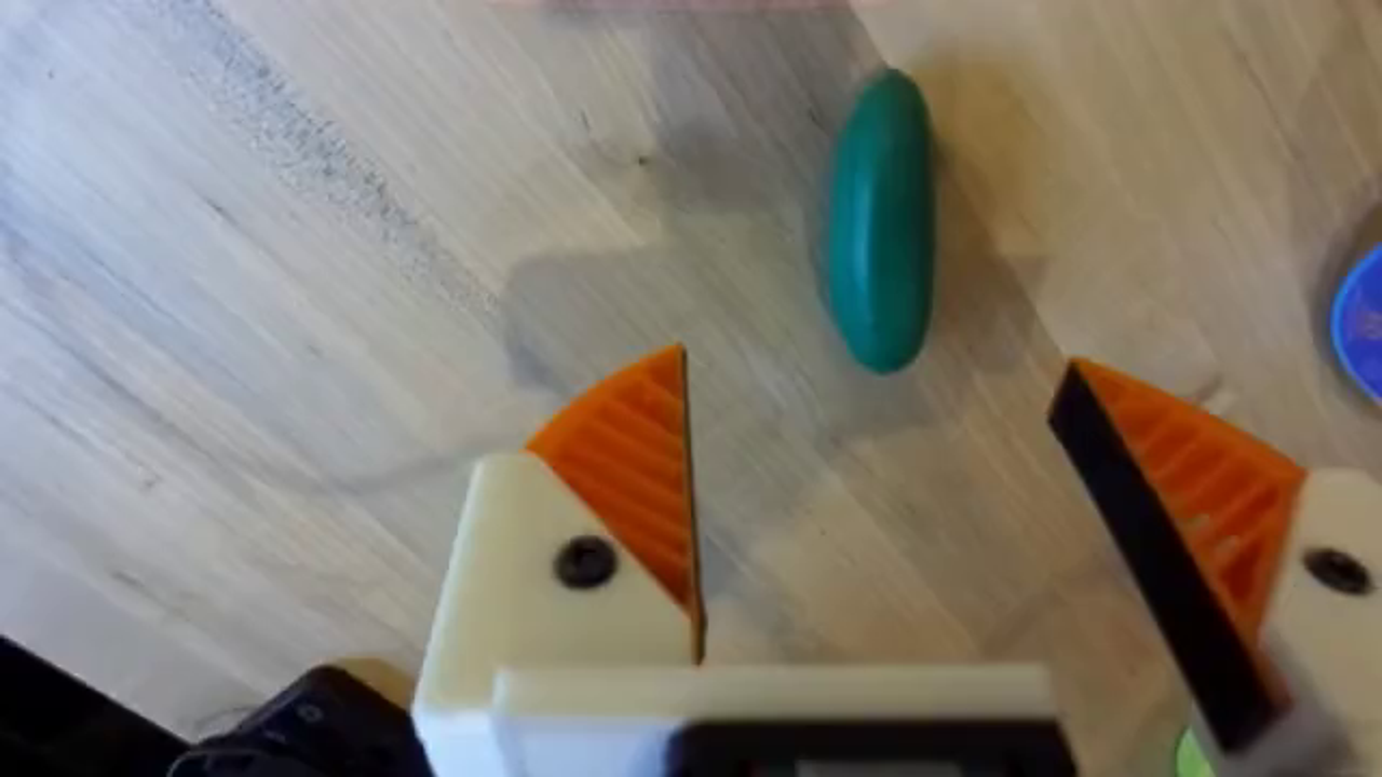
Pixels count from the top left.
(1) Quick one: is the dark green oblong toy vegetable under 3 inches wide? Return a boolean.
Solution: true
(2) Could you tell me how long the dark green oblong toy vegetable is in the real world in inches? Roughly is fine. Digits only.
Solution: 4
